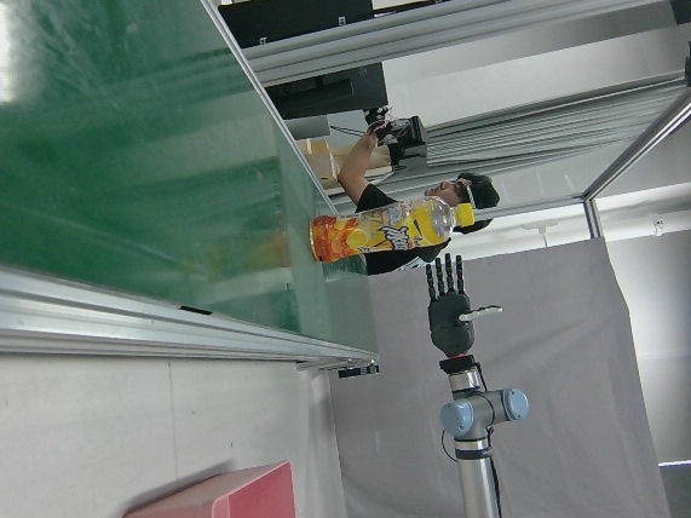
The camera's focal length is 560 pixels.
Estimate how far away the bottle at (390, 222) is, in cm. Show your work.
True size: about 6.5 cm
Endpoints: (388, 205), (395, 249)
Apparent size = sqrt((395 - 388)^2 + (249 - 205)^2) = 45 px
Depth = focal length * true size / apparent size = 560 * 6.5 / 45 = 80.9 cm
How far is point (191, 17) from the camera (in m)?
0.392
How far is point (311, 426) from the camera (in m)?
1.473
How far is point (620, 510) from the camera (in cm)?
160.0
